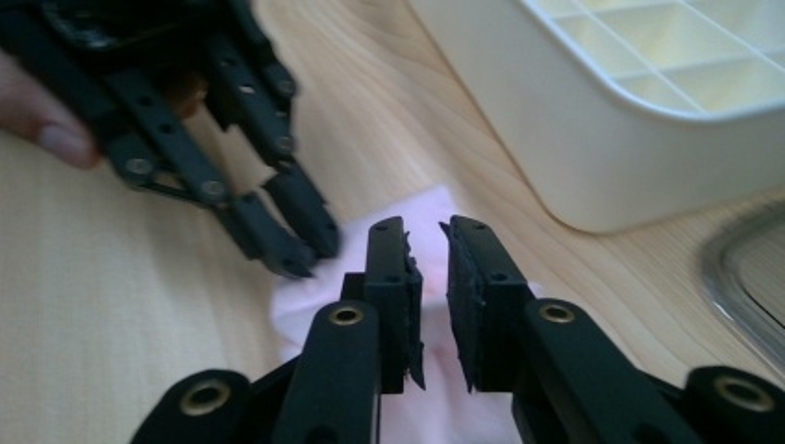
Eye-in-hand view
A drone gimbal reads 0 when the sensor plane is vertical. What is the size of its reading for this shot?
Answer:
54 deg
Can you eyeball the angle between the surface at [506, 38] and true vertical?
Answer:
8 deg
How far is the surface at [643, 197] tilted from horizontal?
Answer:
89 deg
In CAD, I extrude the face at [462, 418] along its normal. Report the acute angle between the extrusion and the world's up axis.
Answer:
3 deg
